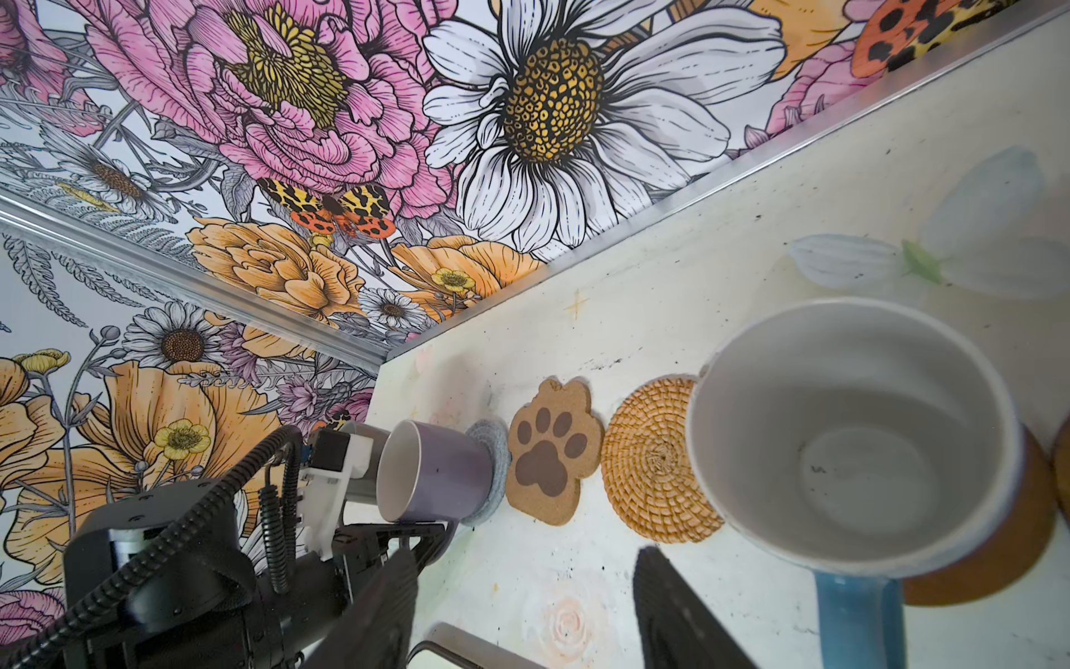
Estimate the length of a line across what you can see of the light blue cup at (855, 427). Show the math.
True size ≈ 7.8 cm
Edges: (846, 575), (864, 299)
Apparent size = sqrt((864 - 846)^2 + (575 - 299)^2) = 277 px
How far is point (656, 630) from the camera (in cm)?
7.7
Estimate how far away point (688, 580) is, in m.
0.233
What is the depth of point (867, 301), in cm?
12.0
